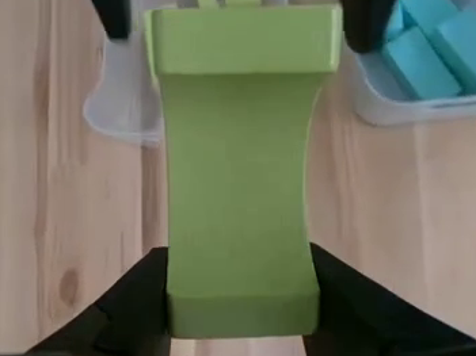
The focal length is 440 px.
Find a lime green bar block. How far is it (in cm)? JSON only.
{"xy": [243, 58], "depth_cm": 6.9}
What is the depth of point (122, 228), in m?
0.381
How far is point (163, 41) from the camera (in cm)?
6.9
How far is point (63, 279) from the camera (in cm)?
38.6
